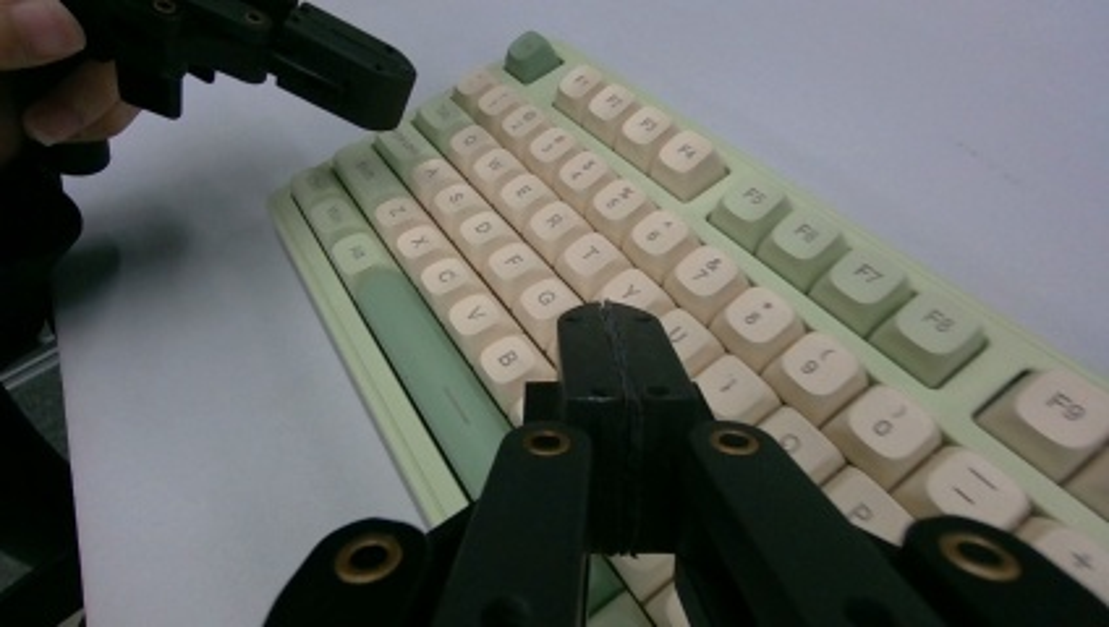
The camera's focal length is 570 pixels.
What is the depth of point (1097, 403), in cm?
11.3
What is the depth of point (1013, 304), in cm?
17.2
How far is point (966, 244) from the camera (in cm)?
18.7
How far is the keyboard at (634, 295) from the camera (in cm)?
16.9
